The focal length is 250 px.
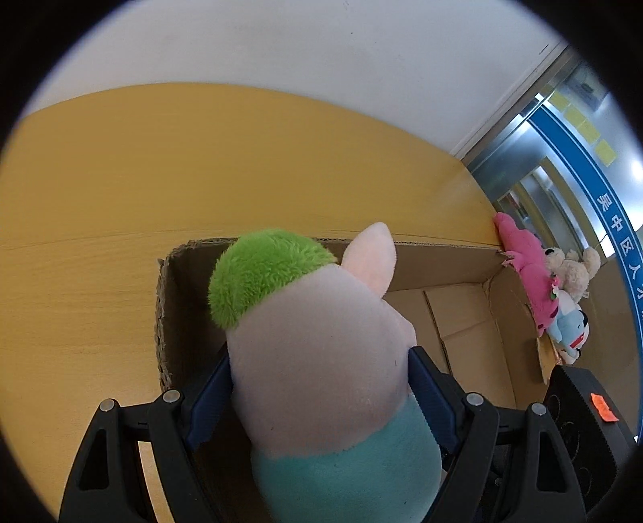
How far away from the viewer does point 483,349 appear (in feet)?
0.930

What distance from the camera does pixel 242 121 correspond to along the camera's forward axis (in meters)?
0.294

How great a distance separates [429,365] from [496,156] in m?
0.970

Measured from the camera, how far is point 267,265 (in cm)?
9.4

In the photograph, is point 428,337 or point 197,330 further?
point 428,337

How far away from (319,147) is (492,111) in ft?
2.333

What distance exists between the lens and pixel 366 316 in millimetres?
95

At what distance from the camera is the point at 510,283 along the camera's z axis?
11.88 inches

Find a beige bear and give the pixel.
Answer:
[575,270]

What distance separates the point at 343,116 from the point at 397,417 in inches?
21.25

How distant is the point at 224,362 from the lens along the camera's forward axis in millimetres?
92

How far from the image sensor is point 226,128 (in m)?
0.273

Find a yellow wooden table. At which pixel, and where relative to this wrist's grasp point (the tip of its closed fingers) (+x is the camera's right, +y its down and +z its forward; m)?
[161,169], offset (-0.170, -0.149, 0.071)

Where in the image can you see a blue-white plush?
(571, 330)

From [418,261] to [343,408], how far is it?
0.540 ft

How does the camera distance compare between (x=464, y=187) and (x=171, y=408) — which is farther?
(x=464, y=187)

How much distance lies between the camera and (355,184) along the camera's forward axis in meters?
0.327

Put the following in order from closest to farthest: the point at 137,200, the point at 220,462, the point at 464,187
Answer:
1. the point at 220,462
2. the point at 137,200
3. the point at 464,187

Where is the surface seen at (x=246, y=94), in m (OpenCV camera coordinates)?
(-0.139, -0.332, 0.342)

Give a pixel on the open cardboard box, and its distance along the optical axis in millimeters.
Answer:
[462, 306], 300 millimeters

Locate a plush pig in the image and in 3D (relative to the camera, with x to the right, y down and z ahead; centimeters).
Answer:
(322, 362), at (0.0, 3.0, 8.5)

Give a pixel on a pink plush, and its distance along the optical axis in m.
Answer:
[527, 262], 0.390 m

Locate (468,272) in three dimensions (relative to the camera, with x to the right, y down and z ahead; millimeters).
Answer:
(192, -8, 288)
